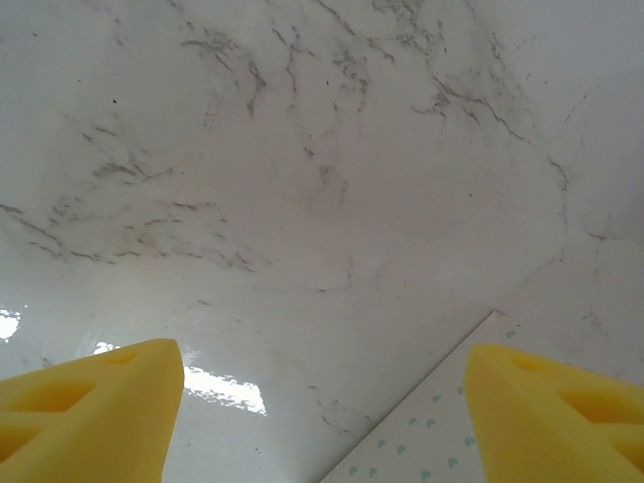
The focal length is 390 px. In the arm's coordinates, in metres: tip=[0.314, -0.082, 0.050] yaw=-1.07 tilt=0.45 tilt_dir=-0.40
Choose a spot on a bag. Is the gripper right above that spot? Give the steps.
Bag: at (422, 438)
Spot straight below the gripper: (282, 302)
Gap right in the image: about 0.048 m
Gap up in the image: about -0.052 m
Image right, in the arm's axes = (cos(yaw), sin(yaw)) = (cos(-1.07), sin(-1.07)) = (0.480, -0.877)
Image up, in the arm's axes = (-sin(yaw), cos(yaw)) = (0.877, 0.480)
Move = gap right * image right + gap up * image up = 0.048 * (0.480, -0.877) + (-0.052) * (0.877, 0.480) = (-0.023, -0.067) m
New position = tip + move = (0.314, -0.082) + (-0.023, -0.067) = (0.291, -0.149) m
Distance to move = sqrt((-0.023)^2 + (-0.067)^2) = 0.071 m
Lined up (within 0.02 m)? 0.071 >= 0.02, so no
